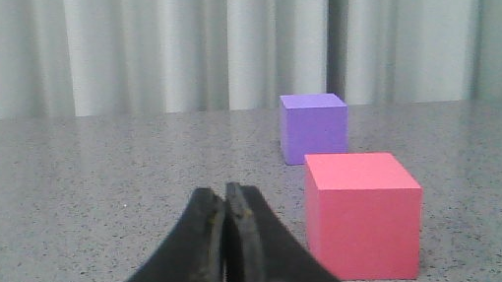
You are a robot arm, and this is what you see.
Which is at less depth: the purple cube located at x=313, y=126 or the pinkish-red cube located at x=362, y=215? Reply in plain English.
Depth-wise, of the purple cube located at x=313, y=126 and the pinkish-red cube located at x=362, y=215, the nearer is the pinkish-red cube.
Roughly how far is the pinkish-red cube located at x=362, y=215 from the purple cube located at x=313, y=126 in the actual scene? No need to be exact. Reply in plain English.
Measured point to point, the pinkish-red cube located at x=362, y=215 and the purple cube located at x=313, y=126 are 20 cm apart.
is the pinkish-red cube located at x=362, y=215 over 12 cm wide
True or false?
false
